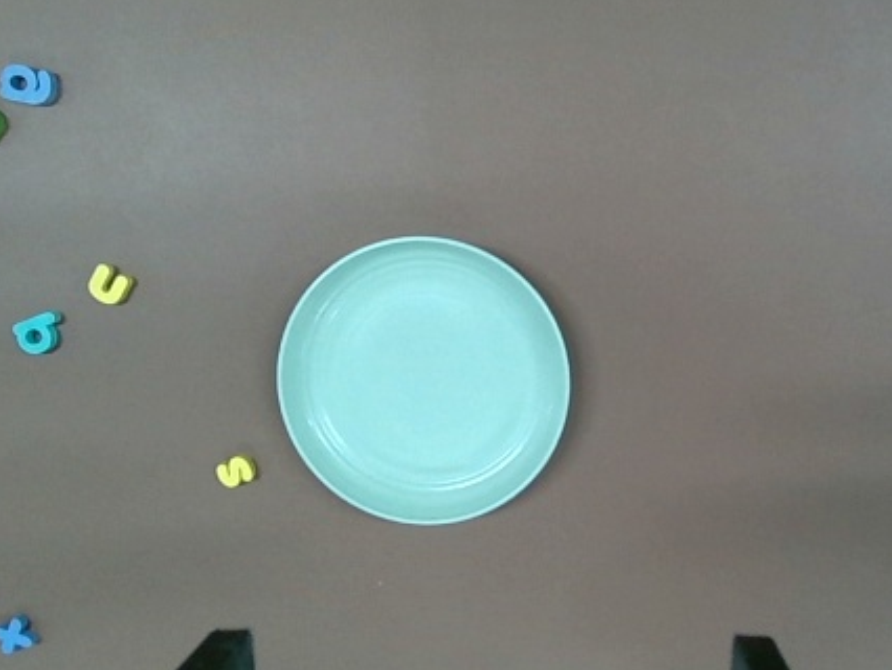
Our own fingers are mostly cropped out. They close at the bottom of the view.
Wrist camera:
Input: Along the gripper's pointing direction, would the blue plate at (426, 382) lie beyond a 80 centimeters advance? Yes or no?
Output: No
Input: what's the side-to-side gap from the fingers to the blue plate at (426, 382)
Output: Left 7.5 centimeters
